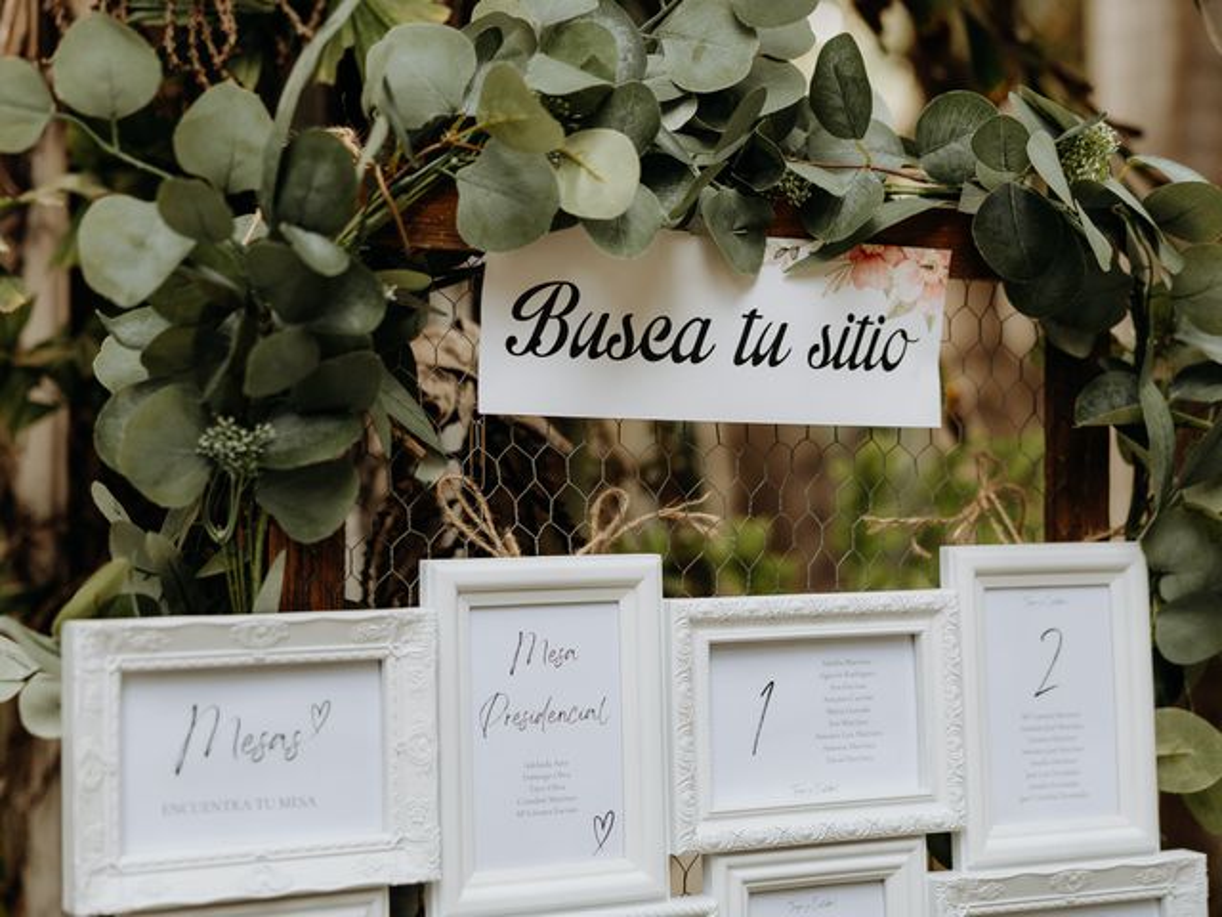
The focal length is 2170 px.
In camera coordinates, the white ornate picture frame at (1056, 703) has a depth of 1.359 metres.
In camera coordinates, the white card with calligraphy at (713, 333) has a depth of 1.296 metres.
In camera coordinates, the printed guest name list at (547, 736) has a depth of 1.249 metres.
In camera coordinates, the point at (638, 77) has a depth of 1.255 metres.
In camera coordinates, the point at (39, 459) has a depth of 1.603 metres.
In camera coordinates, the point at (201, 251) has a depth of 1.149 metres.
